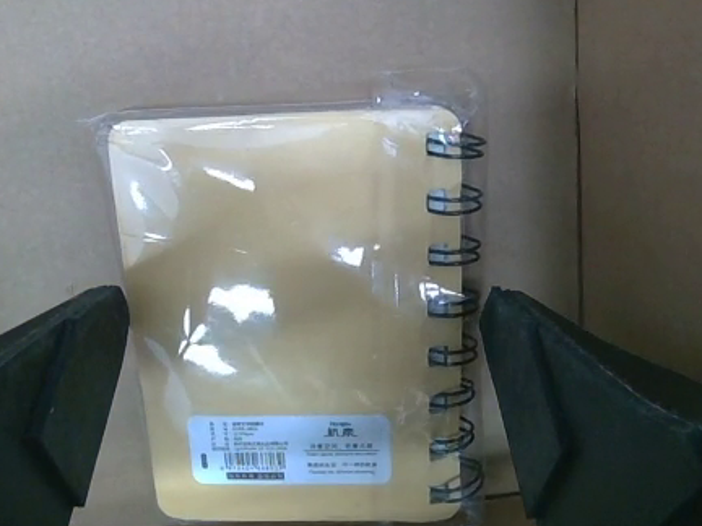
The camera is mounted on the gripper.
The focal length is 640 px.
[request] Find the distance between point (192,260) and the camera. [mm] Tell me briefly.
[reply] From the lens, point (192,260) is about 145mm away.
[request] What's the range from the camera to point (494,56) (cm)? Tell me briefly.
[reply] Measured from the camera, point (494,56) is 14.8cm away.
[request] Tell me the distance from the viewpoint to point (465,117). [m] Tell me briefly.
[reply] From where the picture was taken, point (465,117) is about 0.152m away.
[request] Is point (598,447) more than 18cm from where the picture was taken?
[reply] no
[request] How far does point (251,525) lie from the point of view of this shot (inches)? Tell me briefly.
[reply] The z-distance from the camera to point (251,525) is 7.2in.
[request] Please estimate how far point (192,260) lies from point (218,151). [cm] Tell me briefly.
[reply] A straight line from point (192,260) to point (218,151) would be 2.6cm long.
